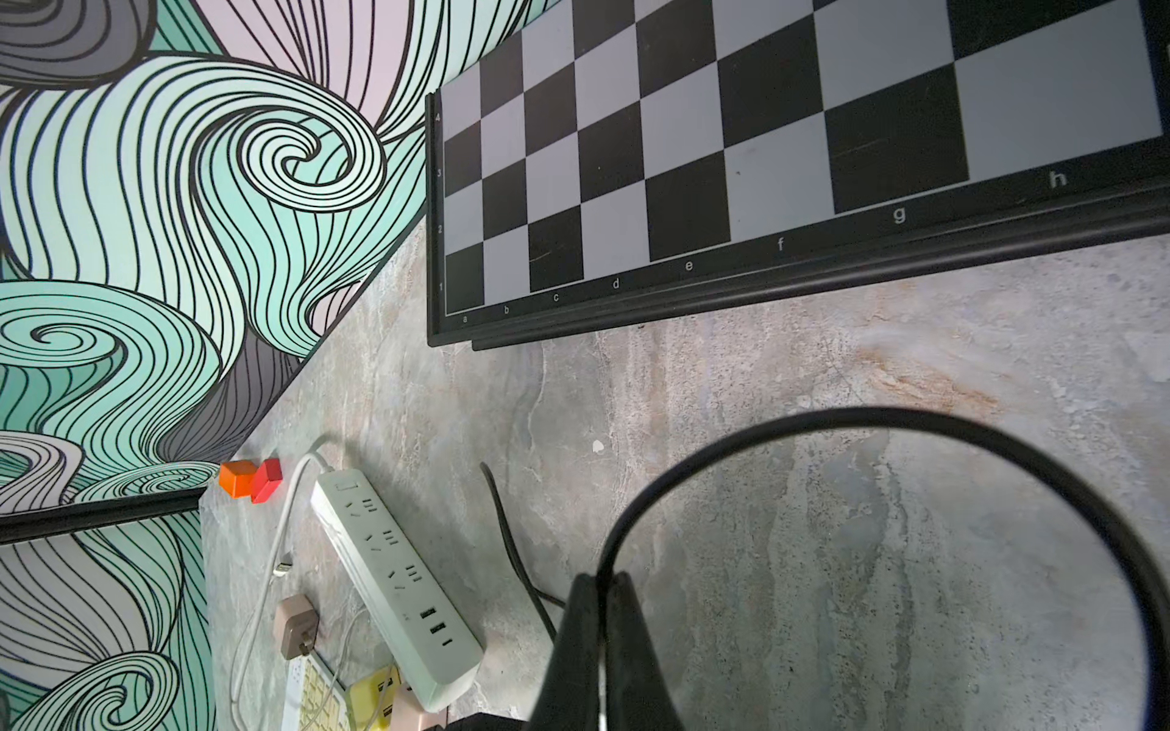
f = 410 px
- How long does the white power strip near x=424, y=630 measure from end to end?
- Roughly 8.5 inches
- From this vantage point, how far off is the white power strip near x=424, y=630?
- Roughly 11.7 inches
